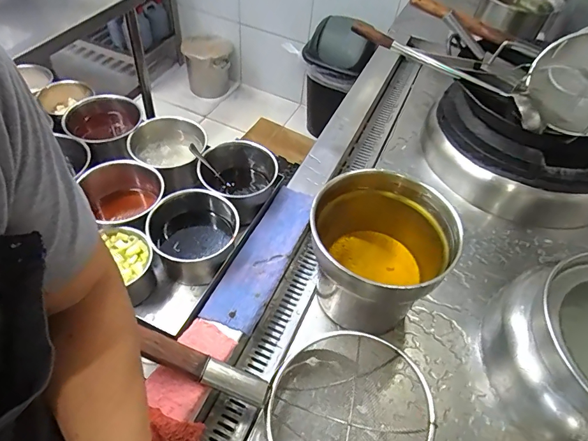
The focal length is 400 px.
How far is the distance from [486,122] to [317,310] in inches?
24.08

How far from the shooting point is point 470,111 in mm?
958

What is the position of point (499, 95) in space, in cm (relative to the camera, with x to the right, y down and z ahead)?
(49.0, -29.8, 95.0)

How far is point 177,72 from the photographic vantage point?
7.198 ft

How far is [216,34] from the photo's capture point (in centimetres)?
208.6

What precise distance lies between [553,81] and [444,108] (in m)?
0.29

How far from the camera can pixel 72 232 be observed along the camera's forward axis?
31.9 cm

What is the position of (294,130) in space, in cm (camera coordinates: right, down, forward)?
(0.5, -48.6, 216.5)

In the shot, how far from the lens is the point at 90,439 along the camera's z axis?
1.101 feet

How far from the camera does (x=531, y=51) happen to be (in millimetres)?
1099

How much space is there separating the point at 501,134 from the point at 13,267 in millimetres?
996

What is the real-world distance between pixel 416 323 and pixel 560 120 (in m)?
0.67

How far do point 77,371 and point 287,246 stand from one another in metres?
0.46

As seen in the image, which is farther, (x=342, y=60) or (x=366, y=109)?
(x=342, y=60)

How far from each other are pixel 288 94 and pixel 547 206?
145.4 centimetres

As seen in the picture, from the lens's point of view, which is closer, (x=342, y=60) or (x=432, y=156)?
(x=432, y=156)

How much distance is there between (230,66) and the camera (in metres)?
2.11

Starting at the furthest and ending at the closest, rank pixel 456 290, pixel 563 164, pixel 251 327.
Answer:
1. pixel 563 164
2. pixel 456 290
3. pixel 251 327

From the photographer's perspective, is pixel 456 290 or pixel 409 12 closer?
pixel 456 290

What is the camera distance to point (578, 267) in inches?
28.56

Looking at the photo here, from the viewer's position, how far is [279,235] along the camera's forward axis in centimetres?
77.1

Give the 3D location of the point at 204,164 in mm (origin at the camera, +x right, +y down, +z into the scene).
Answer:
(-179, -111, 796)

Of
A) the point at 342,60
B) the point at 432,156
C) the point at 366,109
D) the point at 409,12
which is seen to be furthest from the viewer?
the point at 342,60
